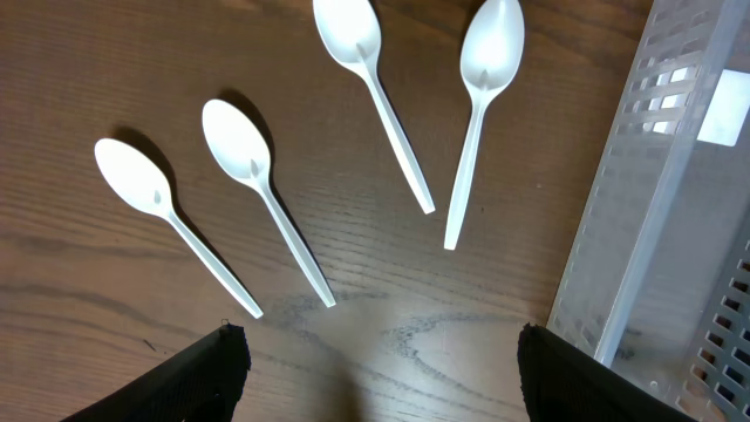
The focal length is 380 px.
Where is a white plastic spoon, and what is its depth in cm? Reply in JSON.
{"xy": [134, 176], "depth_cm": 27.0}
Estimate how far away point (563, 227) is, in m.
0.268
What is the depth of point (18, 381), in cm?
32.4
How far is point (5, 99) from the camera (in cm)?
27.6
